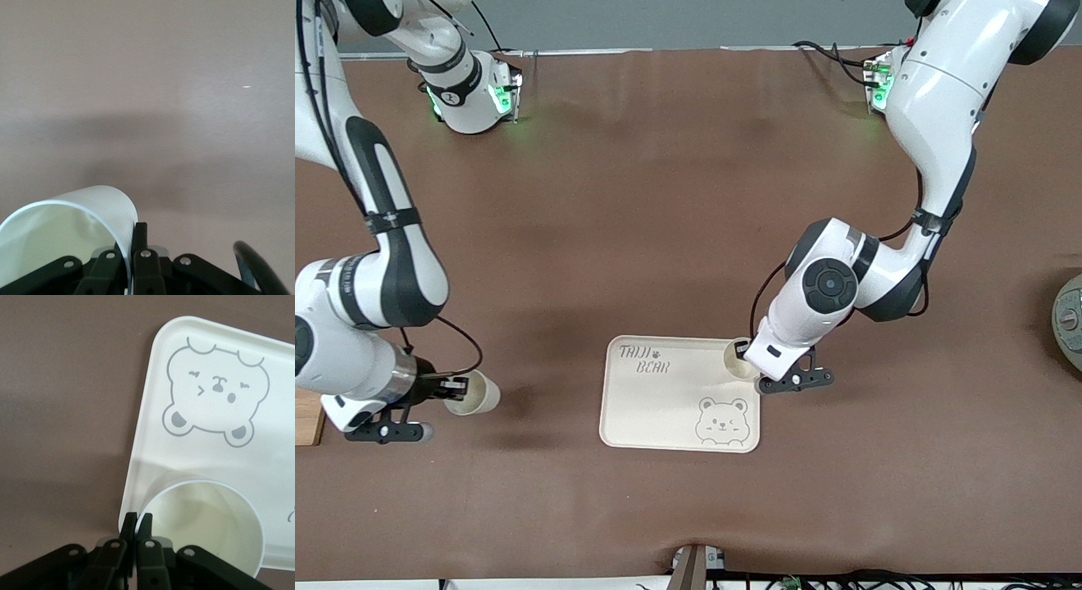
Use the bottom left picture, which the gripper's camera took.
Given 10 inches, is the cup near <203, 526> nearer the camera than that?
yes
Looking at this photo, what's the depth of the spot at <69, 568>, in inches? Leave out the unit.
4.1
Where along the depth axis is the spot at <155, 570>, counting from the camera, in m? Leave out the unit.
0.093
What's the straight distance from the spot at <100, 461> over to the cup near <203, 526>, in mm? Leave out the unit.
109
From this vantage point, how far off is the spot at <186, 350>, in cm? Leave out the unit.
21.5
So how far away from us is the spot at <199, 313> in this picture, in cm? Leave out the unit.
21.7
